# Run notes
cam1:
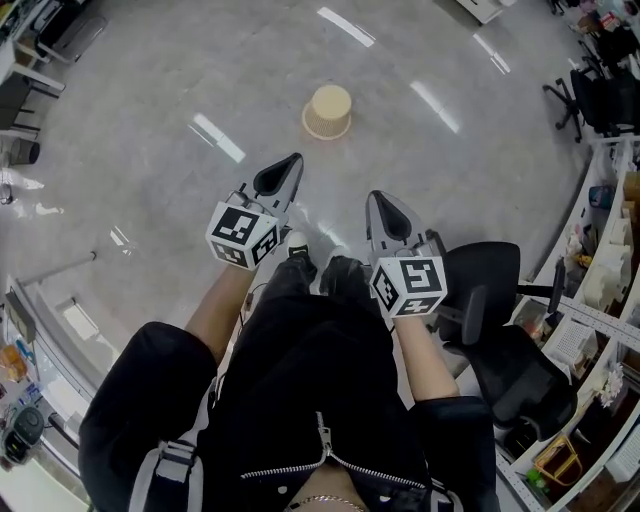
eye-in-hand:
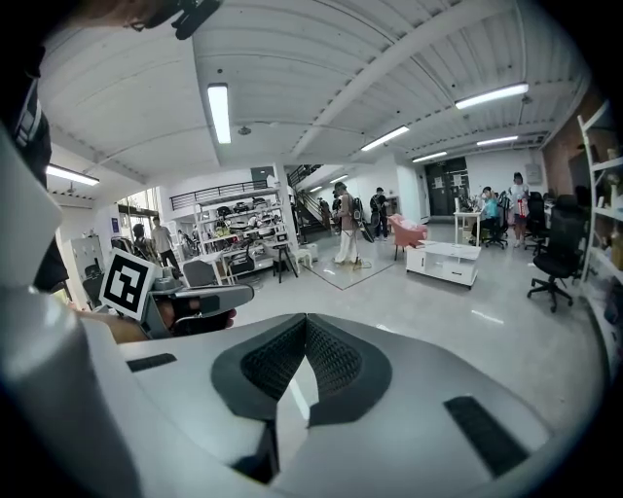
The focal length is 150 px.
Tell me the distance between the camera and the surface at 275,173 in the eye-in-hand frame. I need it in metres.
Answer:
3.57 m
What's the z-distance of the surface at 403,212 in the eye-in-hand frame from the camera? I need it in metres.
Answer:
4.54 m
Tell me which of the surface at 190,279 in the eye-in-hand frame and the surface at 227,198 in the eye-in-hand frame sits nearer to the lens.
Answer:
the surface at 190,279 in the eye-in-hand frame
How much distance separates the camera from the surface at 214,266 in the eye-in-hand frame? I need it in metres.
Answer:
2.05 m
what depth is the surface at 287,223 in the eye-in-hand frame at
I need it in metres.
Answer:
3.73 m
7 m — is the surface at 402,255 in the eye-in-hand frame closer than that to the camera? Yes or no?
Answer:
yes
